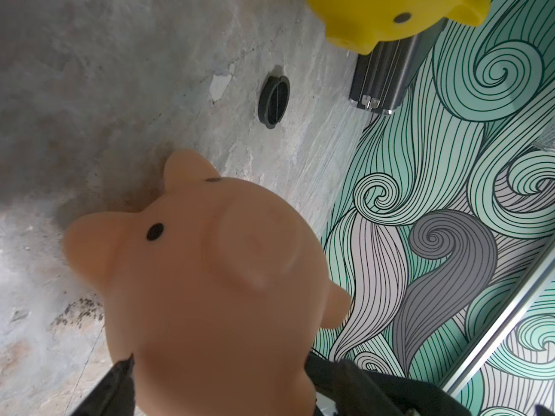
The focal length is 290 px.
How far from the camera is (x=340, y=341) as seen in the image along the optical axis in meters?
0.89

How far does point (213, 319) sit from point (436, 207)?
721 millimetres

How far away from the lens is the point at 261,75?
204 mm

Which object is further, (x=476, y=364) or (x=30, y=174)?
(x=476, y=364)

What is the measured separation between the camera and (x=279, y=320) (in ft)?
0.33

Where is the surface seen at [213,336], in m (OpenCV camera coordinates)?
(-0.021, 0.039, 0.093)

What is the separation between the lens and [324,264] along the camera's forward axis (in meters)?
0.12

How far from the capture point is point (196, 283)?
0.10 metres

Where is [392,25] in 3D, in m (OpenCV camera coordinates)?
(0.059, -0.090, 0.162)

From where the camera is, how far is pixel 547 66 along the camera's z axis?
1.946 ft

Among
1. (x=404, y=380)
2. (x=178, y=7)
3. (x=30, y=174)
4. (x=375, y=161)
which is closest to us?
(x=30, y=174)

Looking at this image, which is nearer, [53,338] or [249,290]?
[249,290]

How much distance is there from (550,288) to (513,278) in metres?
0.06

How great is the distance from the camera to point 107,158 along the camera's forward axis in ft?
0.38

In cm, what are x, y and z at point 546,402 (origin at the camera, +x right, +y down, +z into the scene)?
(56.7, 38.9, 71.7)

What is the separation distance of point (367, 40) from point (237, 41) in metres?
0.07

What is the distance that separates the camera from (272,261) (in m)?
0.10

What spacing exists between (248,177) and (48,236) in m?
0.16

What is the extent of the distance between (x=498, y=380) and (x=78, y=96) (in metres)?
0.95

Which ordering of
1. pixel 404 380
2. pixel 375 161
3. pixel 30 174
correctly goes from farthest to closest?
pixel 375 161
pixel 404 380
pixel 30 174

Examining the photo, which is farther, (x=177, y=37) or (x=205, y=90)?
(x=205, y=90)

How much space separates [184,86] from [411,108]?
64.9 cm

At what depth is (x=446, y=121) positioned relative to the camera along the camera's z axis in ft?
2.18
